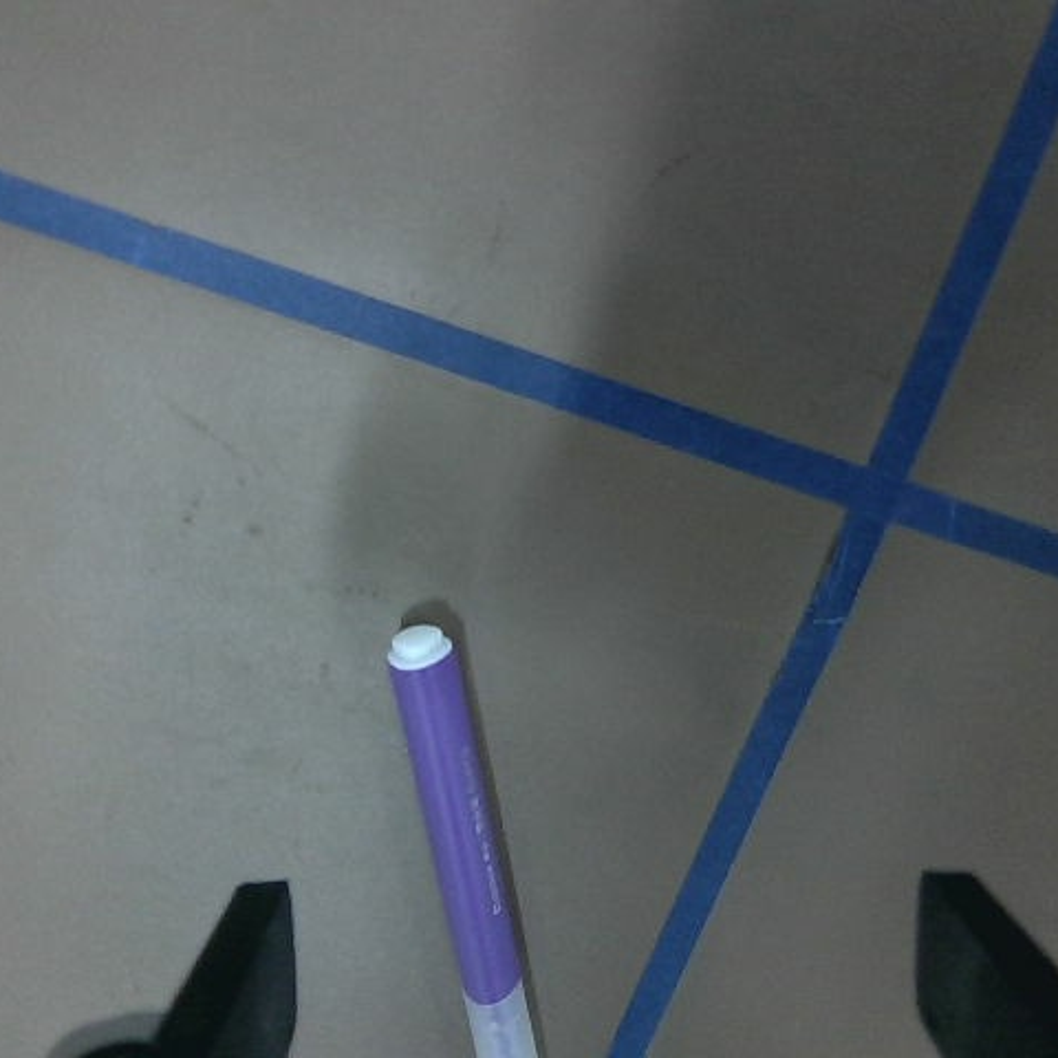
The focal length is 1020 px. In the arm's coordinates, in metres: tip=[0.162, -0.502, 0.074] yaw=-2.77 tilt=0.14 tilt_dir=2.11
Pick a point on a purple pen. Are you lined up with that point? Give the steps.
Purple pen: at (422, 660)
Going straight down, the gripper lands at: (564, 683)
Gap right in the picture ≈ -0.032 m
Gap up in the picture ≈ 0.011 m
Picture right, in the arm's axes = (cos(yaw), sin(yaw)) = (cos(-2.77), sin(-2.77)) = (-0.932, -0.363)
Picture up, in the arm's axes = (-sin(yaw), cos(yaw)) = (0.363, -0.932)
Move = gap right * picture right + gap up * picture up = -0.032 * (-0.932, -0.363) + 0.011 * (0.363, -0.932) = (0.034, 0.001) m
New position = tip + move = (0.162, -0.502) + (0.034, 0.001) = (0.196, -0.501) m
Length of the move = sqrt(0.034^2 + 0.001^2) = 0.034 m
Lined up (within 0.02 m)? 0.034 >= 0.02, so no
